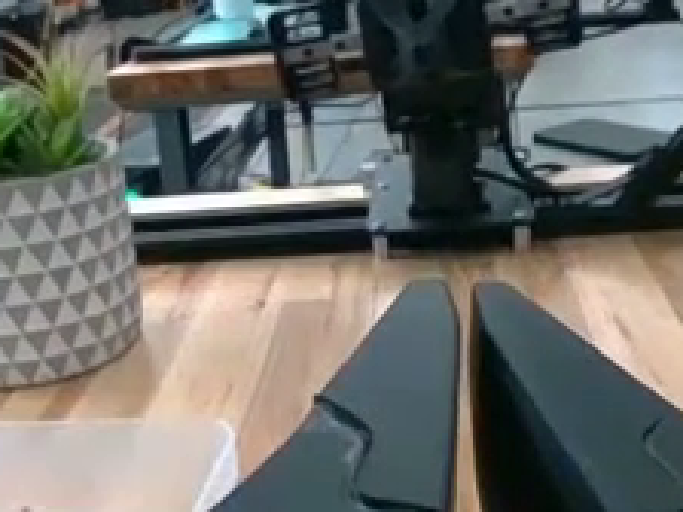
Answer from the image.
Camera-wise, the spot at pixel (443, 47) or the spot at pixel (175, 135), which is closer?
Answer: the spot at pixel (443, 47)
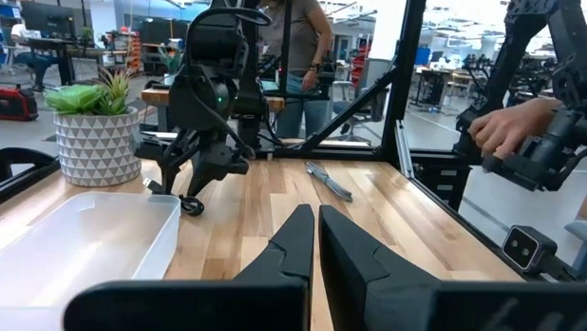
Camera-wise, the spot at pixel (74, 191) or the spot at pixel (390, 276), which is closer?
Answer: the spot at pixel (390, 276)
